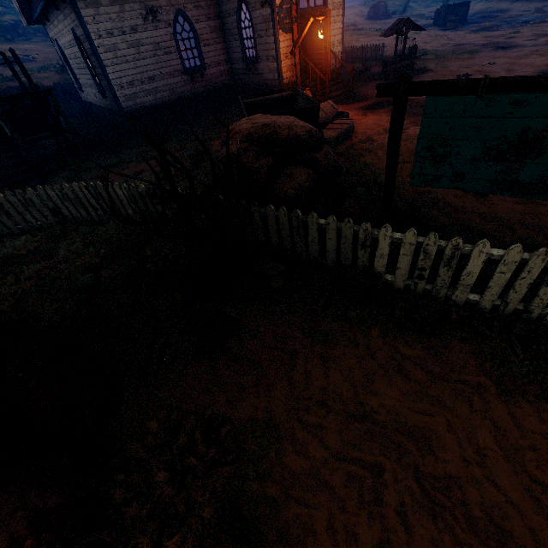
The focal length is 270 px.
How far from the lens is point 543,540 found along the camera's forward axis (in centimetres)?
201

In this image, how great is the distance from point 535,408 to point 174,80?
1634cm

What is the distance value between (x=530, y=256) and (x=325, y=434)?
9.11 ft

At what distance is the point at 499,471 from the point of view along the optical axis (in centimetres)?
232

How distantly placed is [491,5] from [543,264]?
166 feet

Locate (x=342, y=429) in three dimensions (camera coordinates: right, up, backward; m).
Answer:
(0.68, -1.55, -2.74)

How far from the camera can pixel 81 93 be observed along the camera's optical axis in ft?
57.8

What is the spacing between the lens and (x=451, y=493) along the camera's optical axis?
7.43ft

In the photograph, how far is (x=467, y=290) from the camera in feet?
11.1

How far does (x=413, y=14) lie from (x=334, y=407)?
58.5 m

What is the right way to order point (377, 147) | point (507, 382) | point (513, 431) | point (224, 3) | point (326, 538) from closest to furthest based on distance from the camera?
point (326, 538) → point (513, 431) → point (507, 382) → point (377, 147) → point (224, 3)

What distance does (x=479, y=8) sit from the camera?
34312 millimetres

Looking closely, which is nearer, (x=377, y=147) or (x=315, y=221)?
(x=315, y=221)

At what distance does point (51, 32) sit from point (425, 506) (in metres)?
24.4

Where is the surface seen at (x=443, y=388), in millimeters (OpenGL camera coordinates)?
(1776, -1195, -2863)

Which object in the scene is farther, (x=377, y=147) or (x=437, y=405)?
(x=377, y=147)

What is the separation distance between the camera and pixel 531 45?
52.1ft

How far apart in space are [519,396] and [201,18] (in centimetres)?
1714

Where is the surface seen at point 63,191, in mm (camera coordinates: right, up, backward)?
(-4894, 1924, -6379)

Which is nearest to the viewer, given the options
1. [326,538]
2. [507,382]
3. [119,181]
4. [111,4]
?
[326,538]

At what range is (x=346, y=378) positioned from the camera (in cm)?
309

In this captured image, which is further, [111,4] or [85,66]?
[85,66]

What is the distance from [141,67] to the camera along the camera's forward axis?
11977 mm
